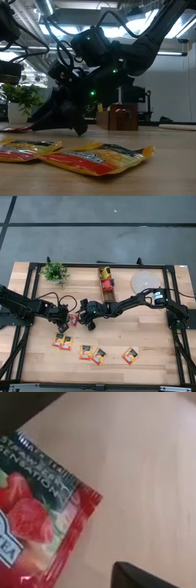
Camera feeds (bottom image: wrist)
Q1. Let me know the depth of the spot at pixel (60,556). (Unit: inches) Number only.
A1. 5.1

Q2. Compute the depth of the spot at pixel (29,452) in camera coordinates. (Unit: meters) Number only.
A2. 0.148

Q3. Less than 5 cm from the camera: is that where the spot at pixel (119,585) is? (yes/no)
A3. no

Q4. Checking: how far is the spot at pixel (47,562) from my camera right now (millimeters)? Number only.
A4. 124

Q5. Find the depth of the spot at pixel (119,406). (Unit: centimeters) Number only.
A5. 22.9

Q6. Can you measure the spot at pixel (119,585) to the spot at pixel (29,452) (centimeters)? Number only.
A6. 7.5

